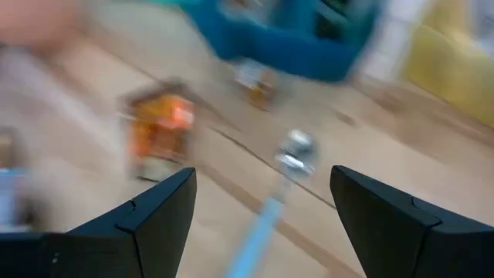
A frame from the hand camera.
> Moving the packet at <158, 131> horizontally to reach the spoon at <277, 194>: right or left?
Right.
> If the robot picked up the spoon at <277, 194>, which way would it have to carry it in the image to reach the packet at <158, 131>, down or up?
Up.
